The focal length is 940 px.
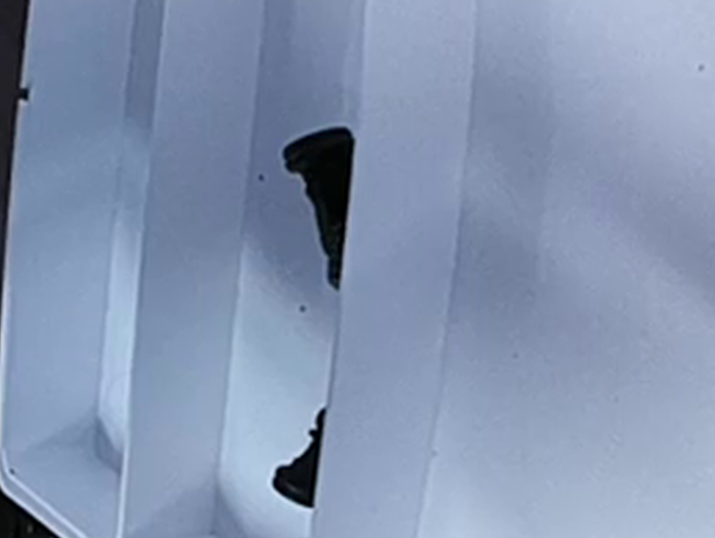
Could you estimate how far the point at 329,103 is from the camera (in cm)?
23.6

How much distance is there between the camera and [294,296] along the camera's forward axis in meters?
0.245

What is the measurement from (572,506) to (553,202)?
0.195 feet

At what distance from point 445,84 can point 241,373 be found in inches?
4.22

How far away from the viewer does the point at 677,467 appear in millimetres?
160

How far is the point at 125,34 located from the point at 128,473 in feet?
0.509

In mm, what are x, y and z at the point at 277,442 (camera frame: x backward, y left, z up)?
(-248, 21, -47)

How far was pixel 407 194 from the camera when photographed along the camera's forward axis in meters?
0.192

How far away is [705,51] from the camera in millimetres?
159

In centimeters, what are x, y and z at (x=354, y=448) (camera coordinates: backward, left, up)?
(-19.1, 0.0, -3.7)

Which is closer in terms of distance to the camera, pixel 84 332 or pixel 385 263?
pixel 385 263

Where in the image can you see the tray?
(639, 205)

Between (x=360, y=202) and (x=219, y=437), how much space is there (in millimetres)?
109

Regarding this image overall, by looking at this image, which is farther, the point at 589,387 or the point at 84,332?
the point at 84,332

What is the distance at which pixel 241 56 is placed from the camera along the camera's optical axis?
10.10 inches

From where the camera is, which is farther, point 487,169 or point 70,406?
point 70,406

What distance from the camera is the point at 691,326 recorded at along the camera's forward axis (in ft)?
0.525

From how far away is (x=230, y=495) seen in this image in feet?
0.854
